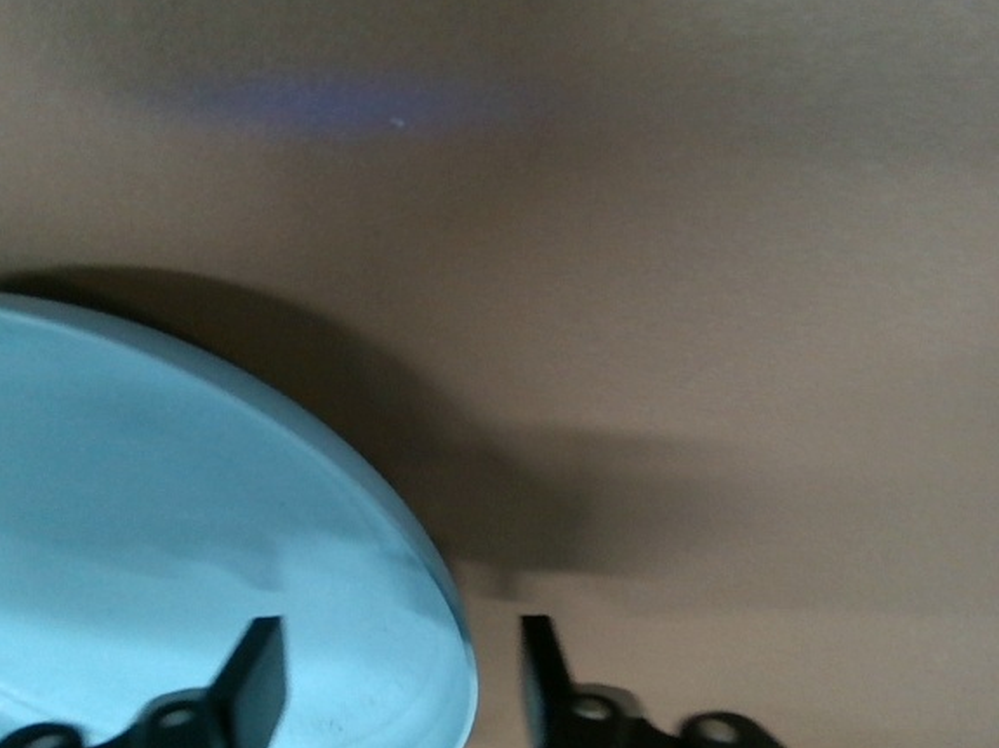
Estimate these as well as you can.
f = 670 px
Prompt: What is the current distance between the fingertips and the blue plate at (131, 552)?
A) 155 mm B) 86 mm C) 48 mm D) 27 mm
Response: B) 86 mm

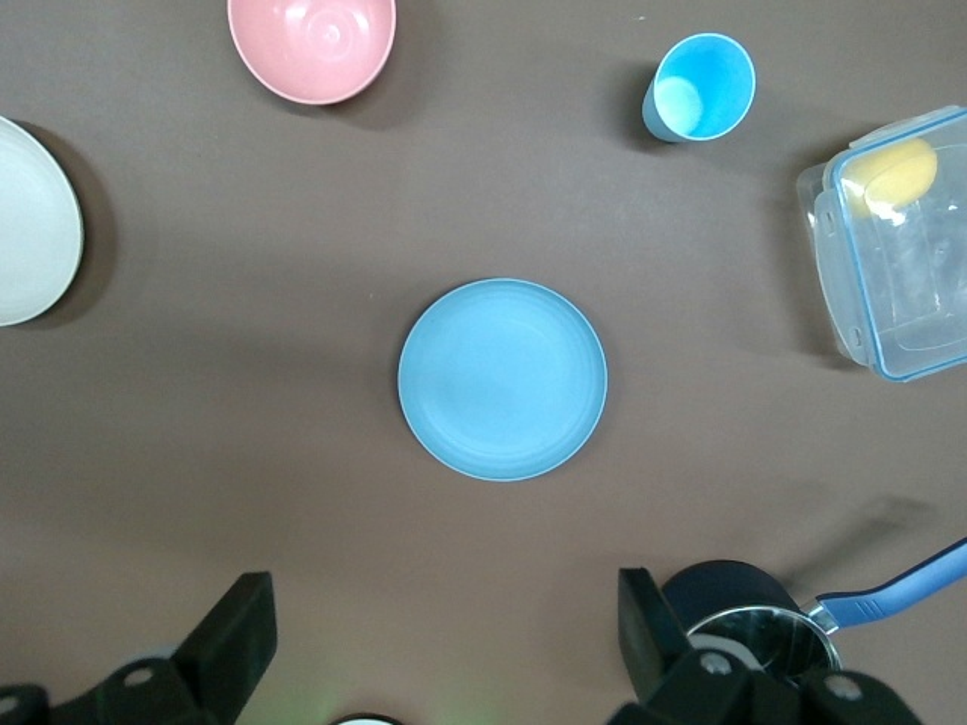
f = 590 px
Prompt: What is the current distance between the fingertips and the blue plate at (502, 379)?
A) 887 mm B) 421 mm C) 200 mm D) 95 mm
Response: B) 421 mm

